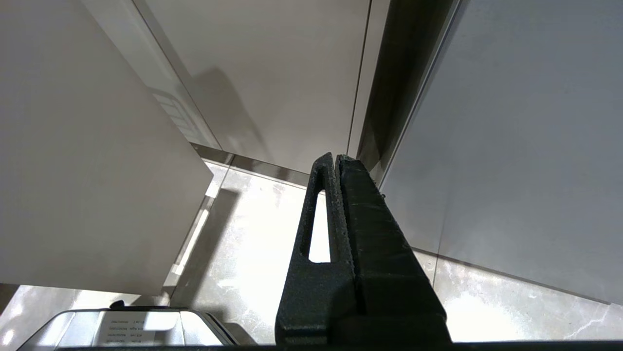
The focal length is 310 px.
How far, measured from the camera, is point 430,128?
348 millimetres

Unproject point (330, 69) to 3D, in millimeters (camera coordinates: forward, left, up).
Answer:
(429, -20, 143)

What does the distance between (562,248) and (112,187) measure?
0.727 metres

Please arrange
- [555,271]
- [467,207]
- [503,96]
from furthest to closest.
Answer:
[555,271]
[467,207]
[503,96]

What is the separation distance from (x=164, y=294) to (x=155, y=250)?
0.763ft

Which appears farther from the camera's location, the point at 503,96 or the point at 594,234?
the point at 594,234

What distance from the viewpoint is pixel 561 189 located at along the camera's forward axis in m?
0.376

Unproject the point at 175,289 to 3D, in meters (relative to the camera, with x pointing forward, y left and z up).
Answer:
(0.775, 0.344, -0.279)

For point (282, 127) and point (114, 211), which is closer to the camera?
point (114, 211)

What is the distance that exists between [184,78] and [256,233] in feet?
1.370

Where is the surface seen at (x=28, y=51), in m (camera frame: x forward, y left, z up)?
(0.306, 0.280, 0.121)

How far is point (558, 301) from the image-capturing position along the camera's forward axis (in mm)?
785

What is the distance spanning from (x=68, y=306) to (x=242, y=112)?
660 mm

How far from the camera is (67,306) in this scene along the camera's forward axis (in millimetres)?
763

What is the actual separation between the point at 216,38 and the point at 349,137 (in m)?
0.264

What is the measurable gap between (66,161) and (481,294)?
0.885m

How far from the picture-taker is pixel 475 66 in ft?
0.858

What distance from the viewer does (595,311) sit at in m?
0.774

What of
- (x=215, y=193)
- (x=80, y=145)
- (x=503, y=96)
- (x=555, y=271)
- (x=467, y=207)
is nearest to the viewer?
(x=503, y=96)

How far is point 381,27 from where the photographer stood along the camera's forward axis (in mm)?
346

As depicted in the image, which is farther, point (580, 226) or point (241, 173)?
point (241, 173)

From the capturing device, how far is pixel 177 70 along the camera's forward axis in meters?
0.531

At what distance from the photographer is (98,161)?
16.43 inches
